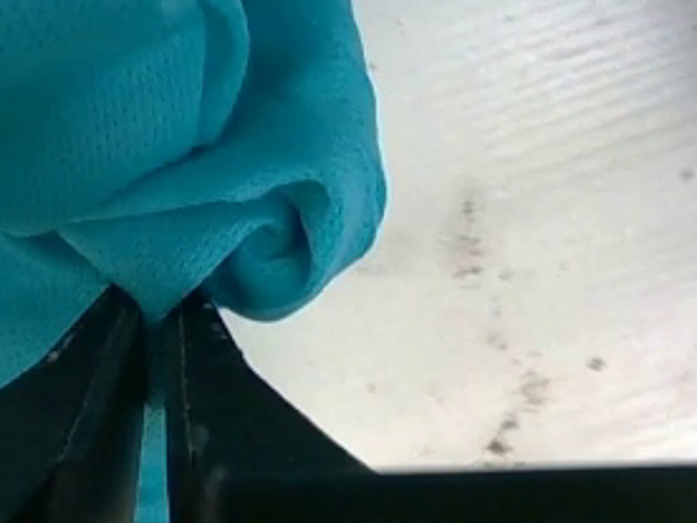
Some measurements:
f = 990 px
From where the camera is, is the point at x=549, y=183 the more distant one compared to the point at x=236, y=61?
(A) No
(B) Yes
(B) Yes
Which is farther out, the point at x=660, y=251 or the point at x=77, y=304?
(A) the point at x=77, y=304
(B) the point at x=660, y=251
(B) the point at x=660, y=251
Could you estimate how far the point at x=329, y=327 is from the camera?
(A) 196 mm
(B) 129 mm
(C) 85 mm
(A) 196 mm
